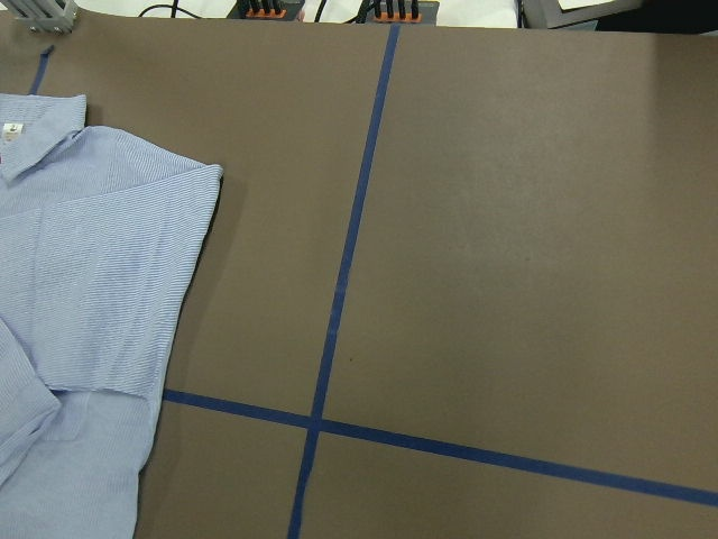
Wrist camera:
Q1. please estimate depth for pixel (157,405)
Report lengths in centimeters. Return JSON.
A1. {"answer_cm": 45}

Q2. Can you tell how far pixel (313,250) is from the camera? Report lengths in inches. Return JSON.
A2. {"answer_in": 19}

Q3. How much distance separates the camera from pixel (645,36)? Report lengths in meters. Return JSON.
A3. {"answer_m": 0.48}

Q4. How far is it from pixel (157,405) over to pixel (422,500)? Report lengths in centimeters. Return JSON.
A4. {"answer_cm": 24}

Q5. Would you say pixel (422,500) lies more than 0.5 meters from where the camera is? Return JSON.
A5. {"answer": false}

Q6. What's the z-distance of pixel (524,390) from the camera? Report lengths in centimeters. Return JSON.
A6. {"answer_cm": 41}

